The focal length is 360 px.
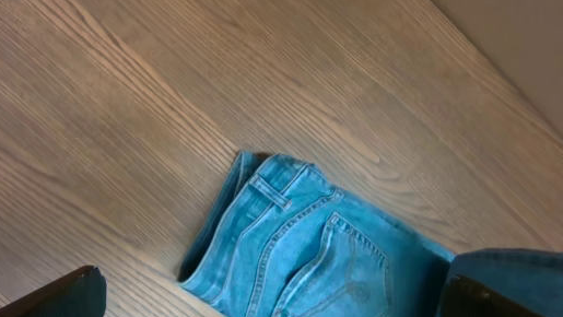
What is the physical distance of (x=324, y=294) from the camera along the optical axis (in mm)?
428

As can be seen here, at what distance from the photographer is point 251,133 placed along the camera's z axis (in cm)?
45.0

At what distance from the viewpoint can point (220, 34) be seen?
456 millimetres

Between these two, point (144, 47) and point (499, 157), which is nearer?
point (144, 47)

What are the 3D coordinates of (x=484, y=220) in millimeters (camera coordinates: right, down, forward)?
(301, 91, 526)

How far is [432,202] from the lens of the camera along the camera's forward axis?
506mm

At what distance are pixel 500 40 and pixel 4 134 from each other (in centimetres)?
65.7

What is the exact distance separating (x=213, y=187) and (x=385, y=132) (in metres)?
0.249

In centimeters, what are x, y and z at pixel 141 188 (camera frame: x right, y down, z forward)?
(-16.2, 3.5, 40.8)

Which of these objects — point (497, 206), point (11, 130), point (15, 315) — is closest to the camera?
point (15, 315)

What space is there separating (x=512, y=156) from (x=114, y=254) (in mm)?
580

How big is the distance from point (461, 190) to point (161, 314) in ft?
1.440

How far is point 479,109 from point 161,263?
506 millimetres

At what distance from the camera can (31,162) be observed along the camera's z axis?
382mm

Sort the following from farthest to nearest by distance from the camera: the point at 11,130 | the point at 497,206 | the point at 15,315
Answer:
the point at 497,206 → the point at 11,130 → the point at 15,315

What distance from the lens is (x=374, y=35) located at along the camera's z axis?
0.517 metres

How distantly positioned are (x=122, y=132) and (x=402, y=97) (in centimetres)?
38.0

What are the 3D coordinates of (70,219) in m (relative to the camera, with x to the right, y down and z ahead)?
(-0.232, 0.067, 0.384)

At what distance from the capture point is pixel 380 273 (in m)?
0.456

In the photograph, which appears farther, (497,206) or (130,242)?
(497,206)

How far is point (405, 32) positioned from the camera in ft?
1.747

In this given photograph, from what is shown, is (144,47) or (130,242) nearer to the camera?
(130,242)

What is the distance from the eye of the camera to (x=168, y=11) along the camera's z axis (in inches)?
17.43
